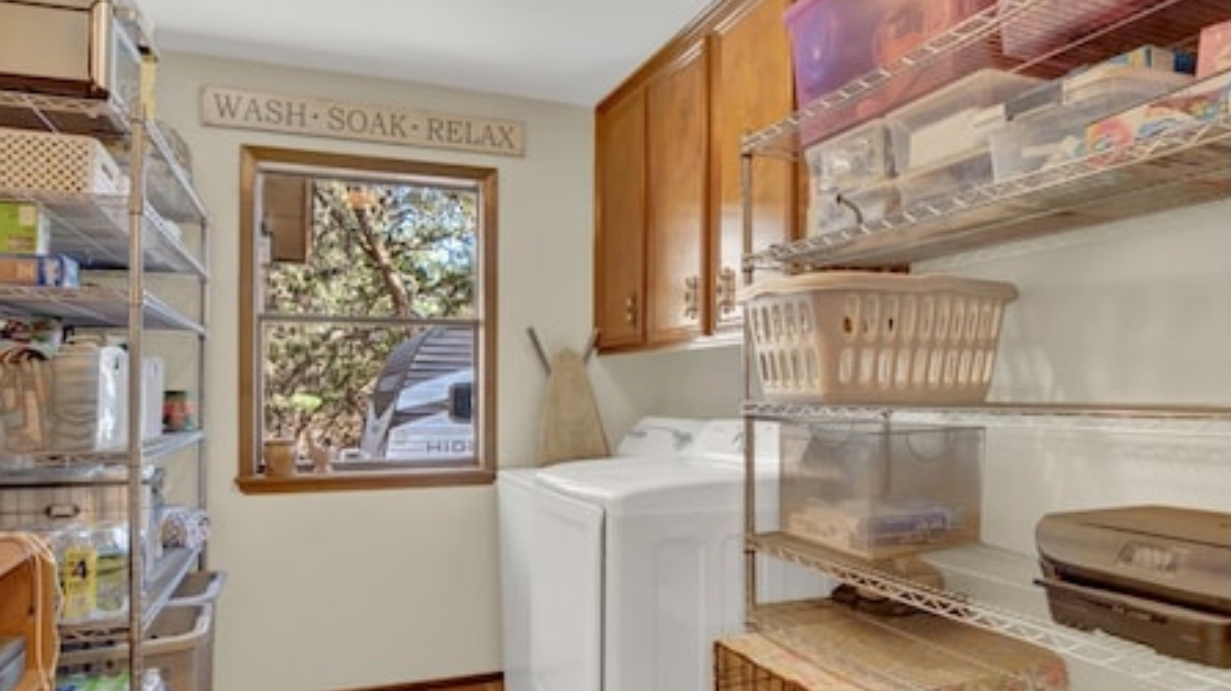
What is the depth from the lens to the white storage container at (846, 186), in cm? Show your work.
Edges: (852, 129), (852, 230)
True size parallel to the image plane ≈ 20.1 cm
Size in pixels = 230 − 129 = 101 px
Focal length ≈ 800 px
Distance = focal length × true size / size in pixels = 800 × 20.1 / 101 = 159.2 cm
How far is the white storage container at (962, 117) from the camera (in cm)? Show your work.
Edges: (890, 150), (1039, 82)
True size parallel to the image plane ≈ 28.3 cm
Size in pixels = √((1039 − 890)² + (150 − 82)²) = 164 px
Distance = focal length × true size / size in pixels = 800 × 28.3 / 164 = 138.0 cm
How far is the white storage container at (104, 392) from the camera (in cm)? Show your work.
Edges: (48, 398), (164, 398)
True size parallel to the image plane ≈ 27.1 cm
Size in pixels = 164 − 48 = 116 px
Distance = focal length × true size / size in pixels = 800 × 27.1 / 116 = 186.9 cm
